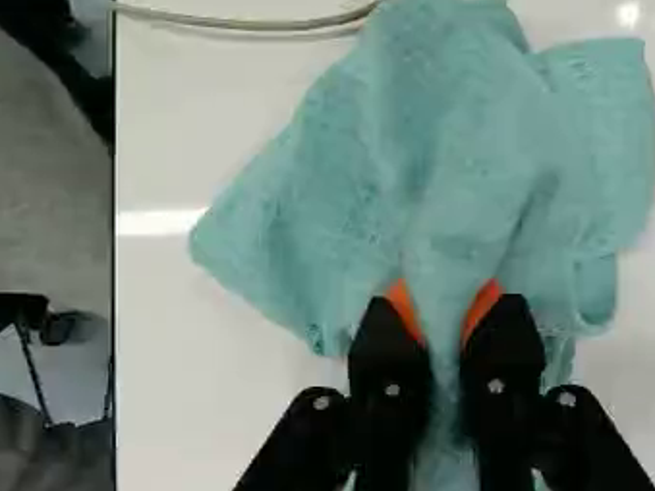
Query: From where this photo was taken, how far away is pixel (142, 399)?
Result: About 22.9 cm
Query: From where this photo was taken, how far away is pixel (176, 304)?
Result: About 22.7 cm
Query: From where this photo was taken, how far away is pixel (569, 31)?
Result: About 19.4 cm
Query: From where this photo was taken, how far away is pixel (223, 223)?
Result: About 19.8 cm
Query: From where this photo was taken, how far away is pixel (209, 453)?
Result: About 22.1 cm
Query: From where this photo was taken, how far away is pixel (120, 258)?
Result: About 23.5 cm
